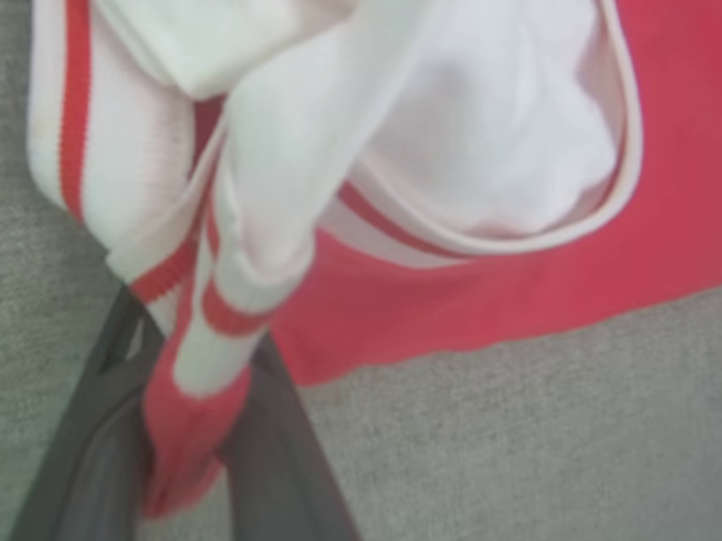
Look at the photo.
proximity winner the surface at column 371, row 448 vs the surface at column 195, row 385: The surface at column 195, row 385
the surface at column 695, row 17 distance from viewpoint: 184 millimetres
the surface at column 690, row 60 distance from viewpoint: 181 millimetres
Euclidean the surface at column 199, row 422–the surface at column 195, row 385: 6 millimetres
